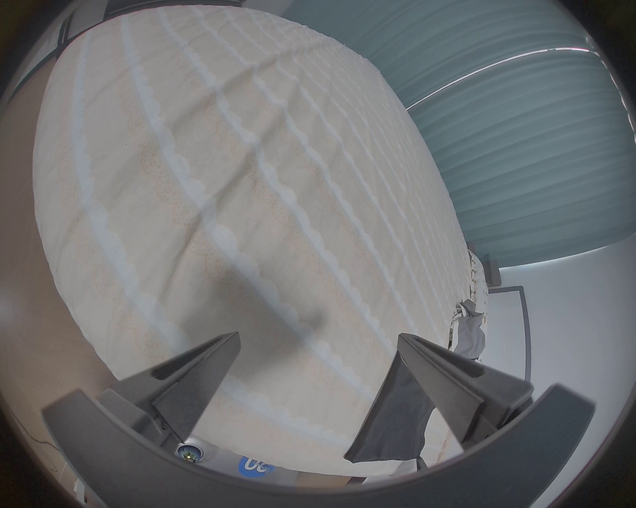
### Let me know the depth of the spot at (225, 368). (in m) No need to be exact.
Estimated at 0.07m.

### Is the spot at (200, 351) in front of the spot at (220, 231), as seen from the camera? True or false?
true

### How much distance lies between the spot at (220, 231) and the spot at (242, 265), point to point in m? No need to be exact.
Looks like 0.03m.

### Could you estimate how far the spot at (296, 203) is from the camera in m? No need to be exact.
0.18m from the camera.

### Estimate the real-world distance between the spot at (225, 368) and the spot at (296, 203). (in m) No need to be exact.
I'd say 0.16m.

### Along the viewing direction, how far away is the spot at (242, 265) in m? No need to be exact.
Somewhere near 0.13m.

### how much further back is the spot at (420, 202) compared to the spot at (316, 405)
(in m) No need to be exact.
Close to 0.29m.

